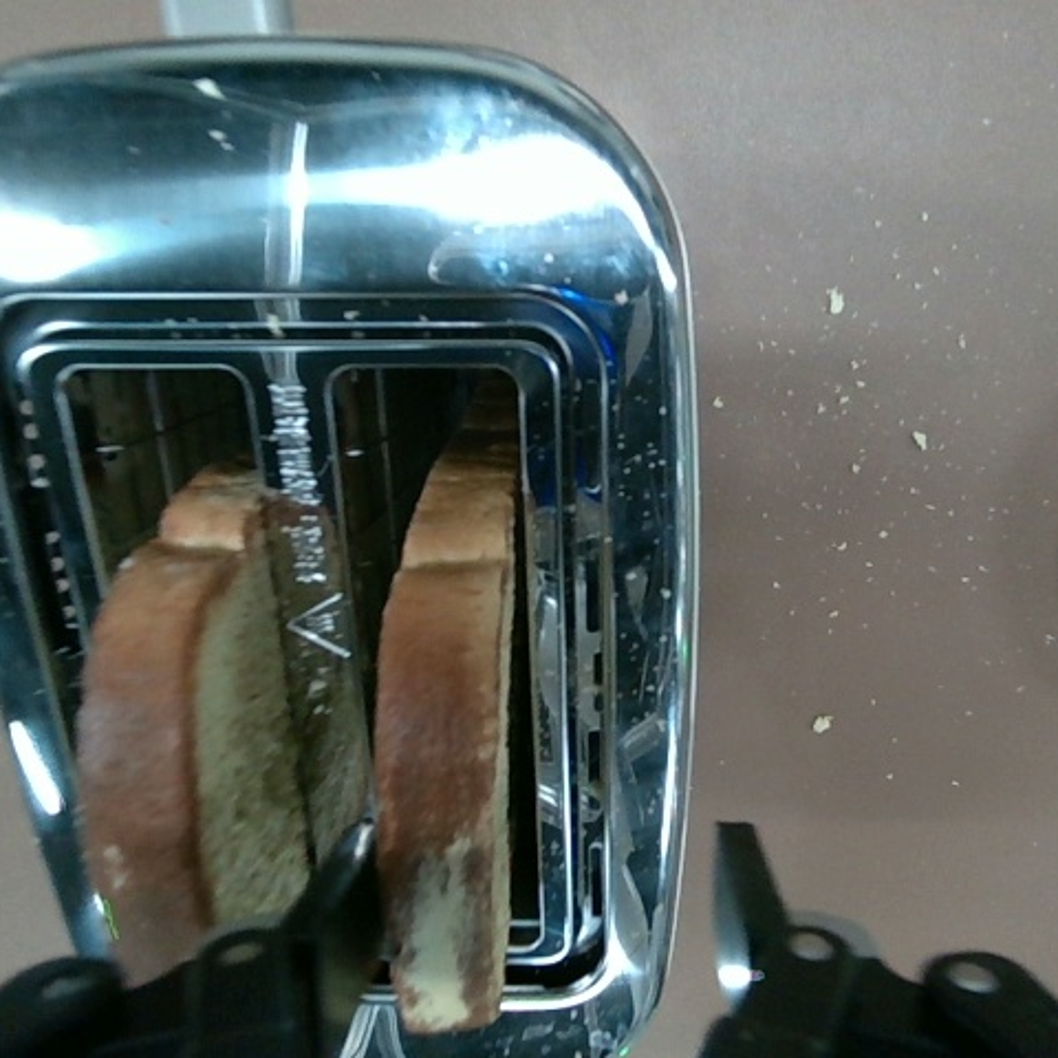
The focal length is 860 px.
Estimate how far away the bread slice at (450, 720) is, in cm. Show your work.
Physical size ≈ 2.1 cm
Edge pixels: (375, 719), (507, 721)
Size in the image = √((507 − 375)² + (721 − 719)²) = 132 px
Depth = focal length × physical size / size in the image = 860 × 2.1 / 132 = 13.7 cm
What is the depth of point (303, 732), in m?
0.182
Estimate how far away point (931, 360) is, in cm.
33.1
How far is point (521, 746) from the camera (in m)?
0.187
